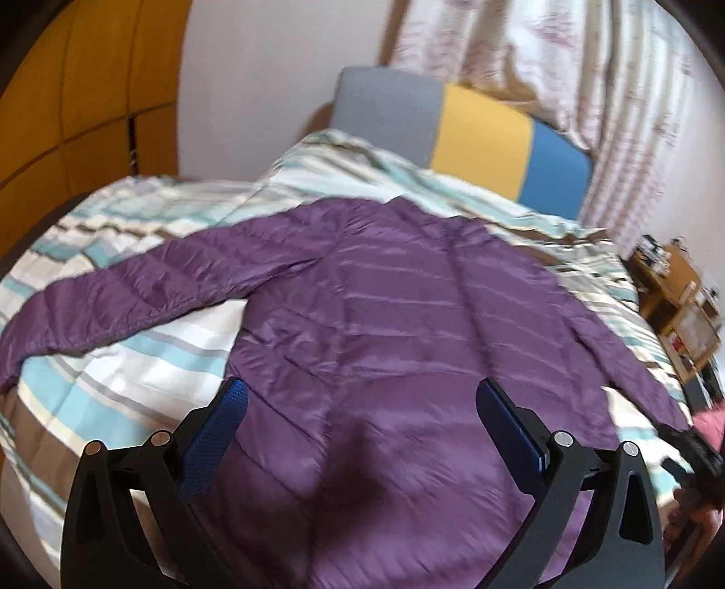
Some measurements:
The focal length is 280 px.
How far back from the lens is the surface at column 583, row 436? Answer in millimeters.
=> Roughly 208 mm
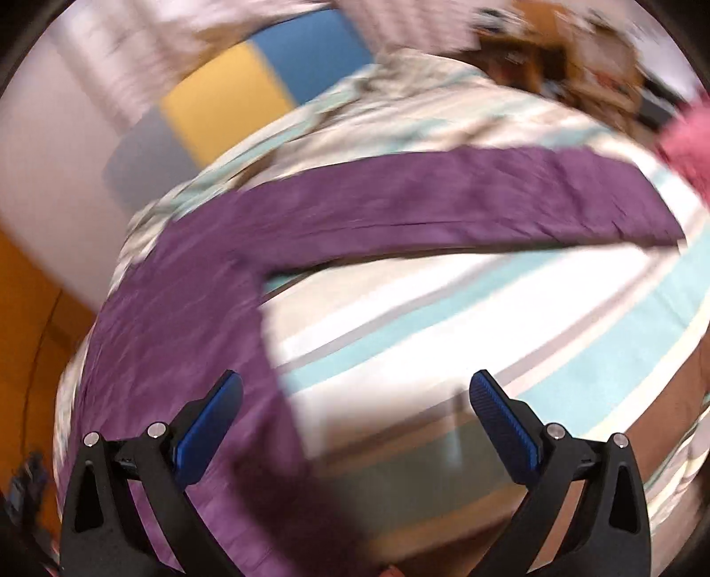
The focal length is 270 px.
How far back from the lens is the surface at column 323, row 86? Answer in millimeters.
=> Roughly 775 mm
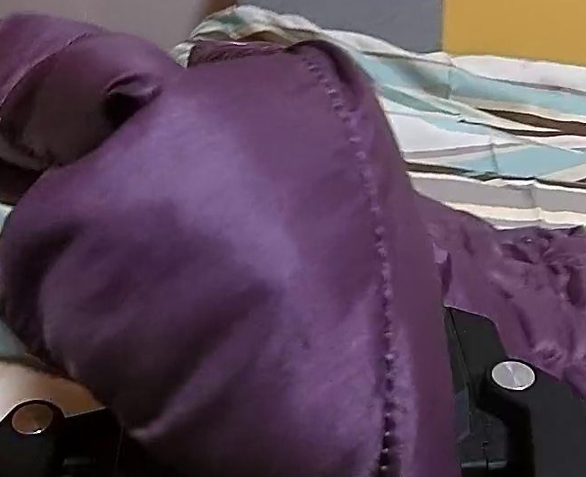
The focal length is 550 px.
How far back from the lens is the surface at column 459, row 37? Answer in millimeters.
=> Roughly 910 mm
